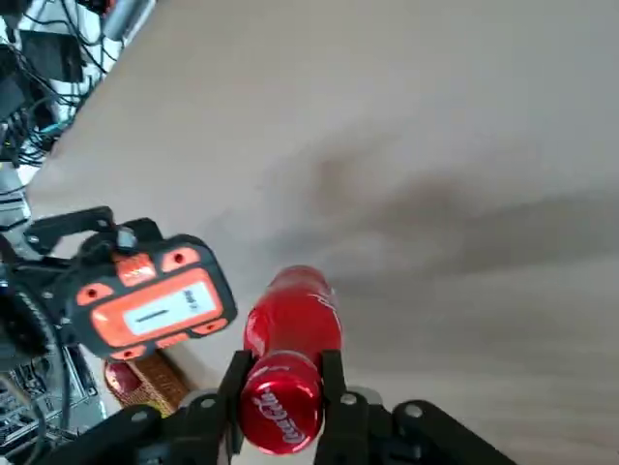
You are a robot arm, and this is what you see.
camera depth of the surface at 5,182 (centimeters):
100.2
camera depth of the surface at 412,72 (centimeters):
33.4
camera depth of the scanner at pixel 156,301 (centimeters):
23.3
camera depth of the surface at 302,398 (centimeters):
11.7
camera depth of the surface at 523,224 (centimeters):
31.2
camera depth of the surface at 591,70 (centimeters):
26.2
